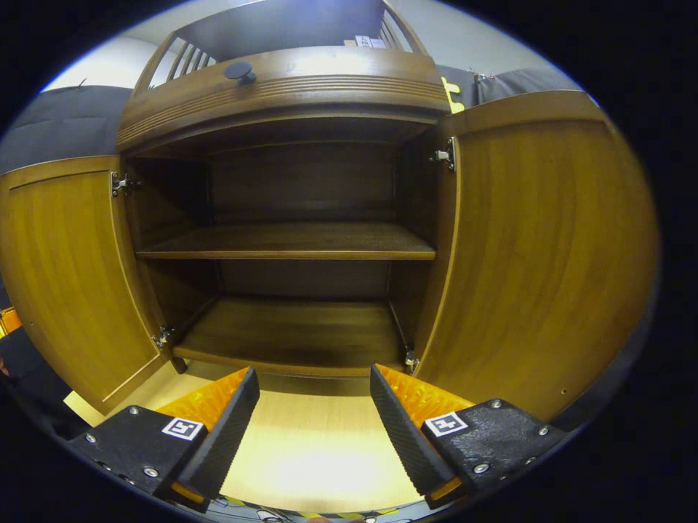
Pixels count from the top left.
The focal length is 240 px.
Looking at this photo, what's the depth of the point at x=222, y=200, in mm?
148 mm.

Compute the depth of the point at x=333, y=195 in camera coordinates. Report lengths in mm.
152 mm.

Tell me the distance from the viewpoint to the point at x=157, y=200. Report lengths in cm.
9.4 cm.

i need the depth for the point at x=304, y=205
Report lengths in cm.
15.3 cm.

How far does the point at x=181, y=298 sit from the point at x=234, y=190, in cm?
9.5 cm.

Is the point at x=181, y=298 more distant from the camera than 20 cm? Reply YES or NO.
NO.

